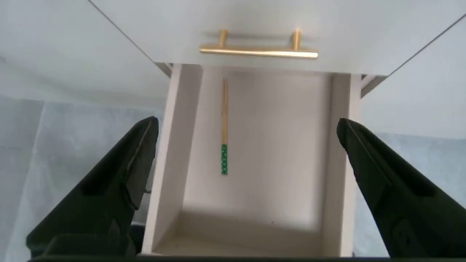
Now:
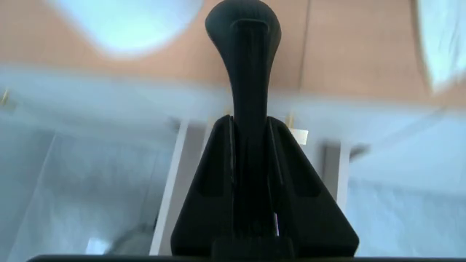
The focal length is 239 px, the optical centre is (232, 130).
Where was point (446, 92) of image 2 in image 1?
out of view
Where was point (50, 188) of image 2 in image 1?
[47, 159]
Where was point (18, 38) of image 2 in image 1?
out of view
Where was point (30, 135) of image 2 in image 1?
[17, 106]
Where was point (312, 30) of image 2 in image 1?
out of view
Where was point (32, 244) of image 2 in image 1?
[36, 215]
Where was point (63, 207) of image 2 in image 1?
[62, 178]
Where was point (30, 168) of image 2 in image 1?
[22, 140]
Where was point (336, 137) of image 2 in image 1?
[347, 64]
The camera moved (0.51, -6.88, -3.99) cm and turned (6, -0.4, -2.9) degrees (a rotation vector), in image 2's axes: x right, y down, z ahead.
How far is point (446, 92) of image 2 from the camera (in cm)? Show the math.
Match in image 1: out of view, so can't triangulate
Estimated depth ≈ 22.8 cm
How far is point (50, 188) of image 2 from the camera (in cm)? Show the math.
Match in image 1: (47, 159)
Lens distortion: small
Corrected for the turn = (47, 159) rotated by (-6, 0.4, 2.9) degrees = (45, 175)
Shift in y = 175 - 188 = -13 px
Pixels from centre = 175 - 130 = 45 px
Depth = (focal length · move down - pixels from centre · move ahead) / shift = (239 · (-6.88) - 45 · (-3.99)) / (-13) = (-1644.32 - (-179.55)) / (-13) = -1464.77 / (-13) = 112.7 cm
